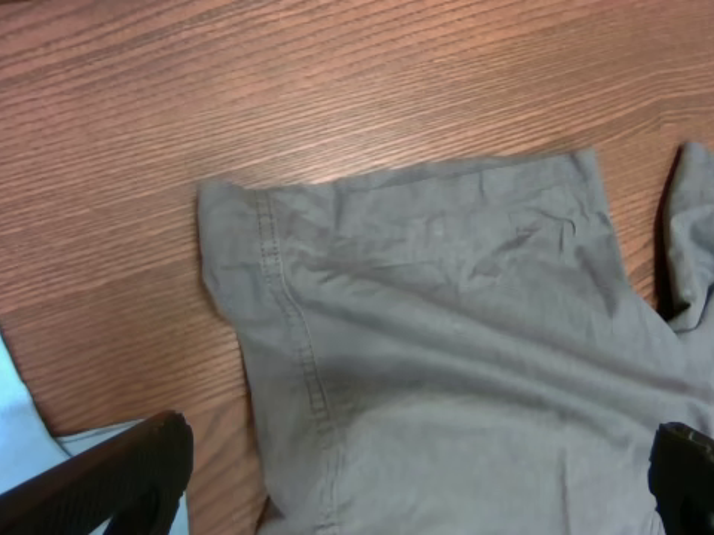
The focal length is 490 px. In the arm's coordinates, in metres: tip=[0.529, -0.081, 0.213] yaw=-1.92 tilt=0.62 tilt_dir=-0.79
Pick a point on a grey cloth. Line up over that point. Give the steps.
Grey cloth: pixel (470, 370)
Where the gripper would land: (321, 354)
Error right in the picture ≈ 0.102 m
Error up in the picture ≈ -0.013 m
Picture right, in the arm's axes = (cos(yaw), sin(yaw)) = (cos(-1.92), sin(-1.92)) = (-0.342, -0.940)
Picture up, in the arm's axes = (-sin(yaw), cos(yaw)) = (0.940, -0.342)
Move = error right × picture right + error up × picture up = 0.102 × (-0.342, -0.940) + (-0.013) × (0.940, -0.342) = (-0.047, -0.091) m
New position = tip + move = (0.529, -0.081) + (-0.047, -0.091) = (0.482, -0.172) m
Length of the move = √((-0.047)² + (-0.091)²) = 0.102 m
Lined up before moving (within 0.02 m)? 0.102 ≥ 0.02, so no
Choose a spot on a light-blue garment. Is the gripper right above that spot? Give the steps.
Light-blue garment: pixel (3, 451)
Where the gripper would land: (321, 354)
Error right in the picture ≈ -0.160 m
Error up in the picture ≈ -0.048 m
Picture right, in the arm's axes = (cos(yaw), sin(yaw)) = (cos(-1.92), sin(-1.92)) = (-0.342, -0.940)
Picture up, in the arm's axes = (-sin(yaw), cos(yaw)) = (0.940, -0.342)
Move = error right × picture right + error up × picture up = -0.160 × (-0.342, -0.940) + (-0.048) × (0.940, -0.342) = (0.010, 0.167) m
New position = tip + move = (0.529, -0.081) + (0.010, 0.167) = (0.539, 0.086) m
Length of the move = √(0.010² + 0.167²) = 0.167 m
Lined up (within 0.02 m)? 0.167 ≥ 0.02, so no
